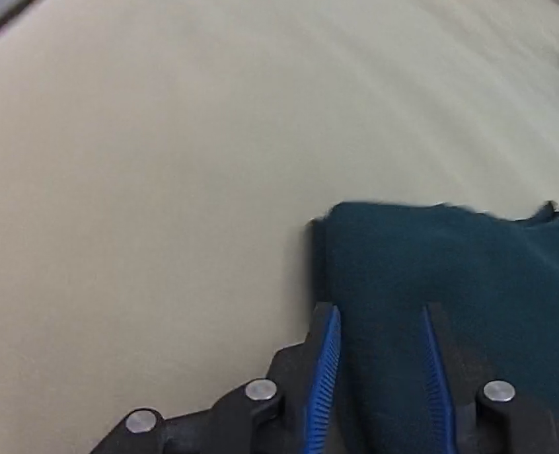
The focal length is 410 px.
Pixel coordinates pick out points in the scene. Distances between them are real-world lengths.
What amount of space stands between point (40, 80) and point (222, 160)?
136 mm

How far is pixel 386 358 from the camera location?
0.537 feet

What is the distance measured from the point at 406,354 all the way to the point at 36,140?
0.219 meters

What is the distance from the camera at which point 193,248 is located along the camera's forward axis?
19.4cm

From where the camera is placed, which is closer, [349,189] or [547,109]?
[349,189]

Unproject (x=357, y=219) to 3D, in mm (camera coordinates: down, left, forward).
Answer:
(-4, -39, 200)

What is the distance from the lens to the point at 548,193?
336mm

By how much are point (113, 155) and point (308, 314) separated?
132 millimetres

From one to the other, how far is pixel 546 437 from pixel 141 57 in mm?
291

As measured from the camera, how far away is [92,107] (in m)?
0.219

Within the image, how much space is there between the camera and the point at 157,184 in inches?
8.14

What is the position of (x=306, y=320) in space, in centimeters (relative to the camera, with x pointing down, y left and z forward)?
(4.5, -1.2, 19.2)

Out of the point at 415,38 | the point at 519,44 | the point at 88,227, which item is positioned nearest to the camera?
the point at 88,227

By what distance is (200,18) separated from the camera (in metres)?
0.300

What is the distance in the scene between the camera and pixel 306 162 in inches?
9.82

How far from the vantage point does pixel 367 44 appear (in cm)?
36.2

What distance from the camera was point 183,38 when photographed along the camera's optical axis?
0.279 meters

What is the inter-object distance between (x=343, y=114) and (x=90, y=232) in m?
0.193

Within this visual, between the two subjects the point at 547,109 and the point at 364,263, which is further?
the point at 547,109

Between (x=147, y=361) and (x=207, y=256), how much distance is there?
60 millimetres

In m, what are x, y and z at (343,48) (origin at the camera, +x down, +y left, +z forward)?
(-0.162, -0.053, 0.342)

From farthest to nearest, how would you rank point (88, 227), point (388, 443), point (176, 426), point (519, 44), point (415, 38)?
1. point (519, 44)
2. point (415, 38)
3. point (88, 227)
4. point (388, 443)
5. point (176, 426)

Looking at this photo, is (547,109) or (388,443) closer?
(388,443)
